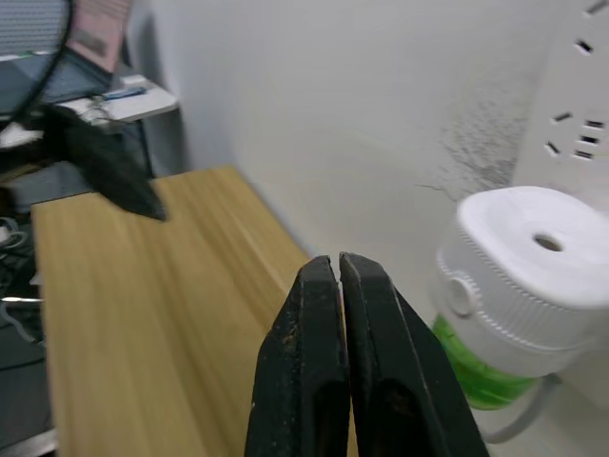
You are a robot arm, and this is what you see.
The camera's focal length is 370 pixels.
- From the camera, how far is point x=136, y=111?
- Around 87.9 cm
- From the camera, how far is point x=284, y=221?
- Around 52.9 cm
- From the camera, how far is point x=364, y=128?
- Around 32.0 cm
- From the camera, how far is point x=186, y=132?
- Around 85.8 cm
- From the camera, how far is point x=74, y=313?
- Around 37.8 cm
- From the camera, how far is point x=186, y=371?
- Around 34.1 cm
